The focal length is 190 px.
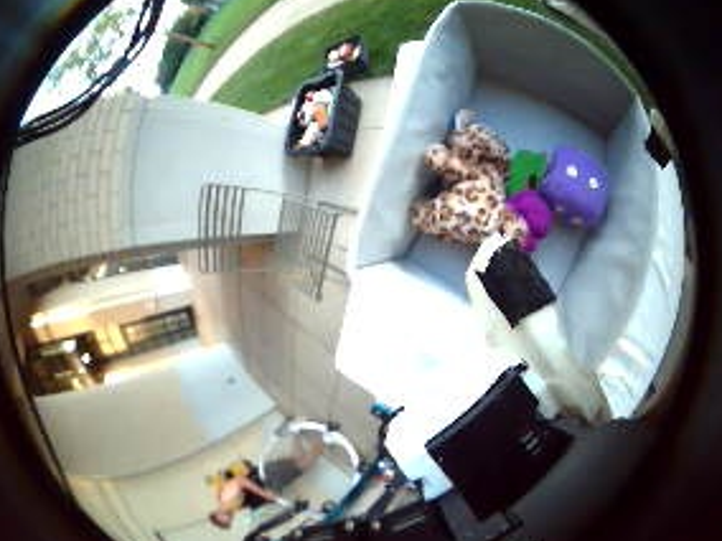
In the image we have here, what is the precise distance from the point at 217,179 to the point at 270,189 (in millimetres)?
368

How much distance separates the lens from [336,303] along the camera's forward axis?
1.451m

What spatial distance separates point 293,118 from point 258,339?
2.564 metres

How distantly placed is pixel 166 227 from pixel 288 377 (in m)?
2.097

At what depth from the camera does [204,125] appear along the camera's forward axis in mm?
656

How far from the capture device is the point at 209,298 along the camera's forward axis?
3.419m

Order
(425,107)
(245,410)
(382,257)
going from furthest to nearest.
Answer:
(245,410)
(382,257)
(425,107)

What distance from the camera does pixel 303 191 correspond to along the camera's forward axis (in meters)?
1.375

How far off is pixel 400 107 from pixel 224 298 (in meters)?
3.651

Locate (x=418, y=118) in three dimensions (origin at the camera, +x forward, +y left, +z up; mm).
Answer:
(142, -55, 137)

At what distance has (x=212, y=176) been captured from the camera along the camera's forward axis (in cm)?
80.8

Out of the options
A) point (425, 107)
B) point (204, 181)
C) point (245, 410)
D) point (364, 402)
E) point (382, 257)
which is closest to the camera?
point (425, 107)

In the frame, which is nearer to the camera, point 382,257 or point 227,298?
point 382,257

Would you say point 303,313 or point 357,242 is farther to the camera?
point 303,313

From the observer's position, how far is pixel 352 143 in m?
1.092

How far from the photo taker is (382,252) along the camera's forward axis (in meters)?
0.216

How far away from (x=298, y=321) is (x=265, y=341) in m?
0.903

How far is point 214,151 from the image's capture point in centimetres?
76.4

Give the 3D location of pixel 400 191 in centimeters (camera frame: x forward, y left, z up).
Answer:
(18.2, -4.0, 7.8)

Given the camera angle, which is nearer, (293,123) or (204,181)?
(204,181)

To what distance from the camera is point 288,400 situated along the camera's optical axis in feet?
7.352

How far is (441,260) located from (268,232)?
126.8 centimetres

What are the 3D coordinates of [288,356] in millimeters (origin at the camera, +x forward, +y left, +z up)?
(1976, 800, -986)
